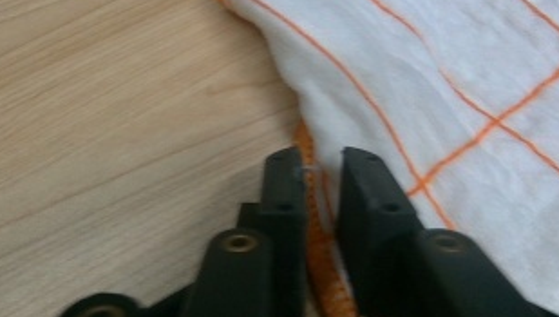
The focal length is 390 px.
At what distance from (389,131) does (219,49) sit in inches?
2.60

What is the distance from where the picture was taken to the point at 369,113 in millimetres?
107

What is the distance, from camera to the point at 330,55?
11.4 cm

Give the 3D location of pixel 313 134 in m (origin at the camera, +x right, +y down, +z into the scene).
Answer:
(0.009, -0.006, 0.104)

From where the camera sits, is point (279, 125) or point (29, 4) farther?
point (29, 4)

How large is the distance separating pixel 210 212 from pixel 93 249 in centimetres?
3.3

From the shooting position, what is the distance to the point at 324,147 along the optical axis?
0.102m

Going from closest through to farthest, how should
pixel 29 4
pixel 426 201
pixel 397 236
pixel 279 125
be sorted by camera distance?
1. pixel 397 236
2. pixel 426 201
3. pixel 279 125
4. pixel 29 4

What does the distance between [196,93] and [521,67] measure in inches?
4.47

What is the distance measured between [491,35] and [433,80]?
1.46 inches

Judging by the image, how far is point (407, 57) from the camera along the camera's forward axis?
12.6cm

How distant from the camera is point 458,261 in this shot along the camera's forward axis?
63 mm

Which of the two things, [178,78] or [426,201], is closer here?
[426,201]

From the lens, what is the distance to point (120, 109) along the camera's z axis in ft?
0.409

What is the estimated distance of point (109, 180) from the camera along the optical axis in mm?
114

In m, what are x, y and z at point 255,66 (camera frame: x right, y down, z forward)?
(-0.008, -0.031, 0.134)

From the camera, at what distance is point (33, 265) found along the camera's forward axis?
103mm
